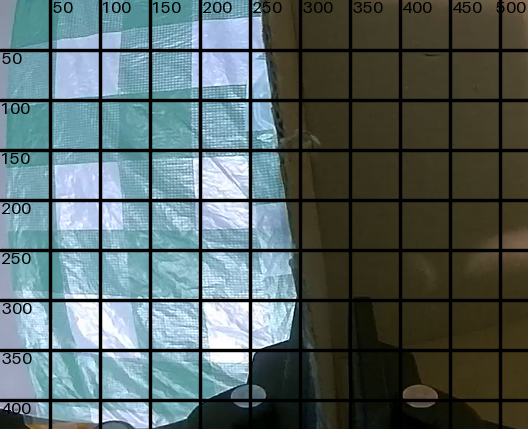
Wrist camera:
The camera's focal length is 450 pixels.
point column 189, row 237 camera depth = 0.19 m
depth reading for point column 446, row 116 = 0.17 m
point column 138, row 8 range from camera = 0.18 m
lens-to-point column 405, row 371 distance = 0.09 m
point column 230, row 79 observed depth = 0.18 m
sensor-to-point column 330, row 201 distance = 0.18 m
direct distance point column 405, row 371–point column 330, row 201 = 0.10 m
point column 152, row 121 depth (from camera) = 0.19 m
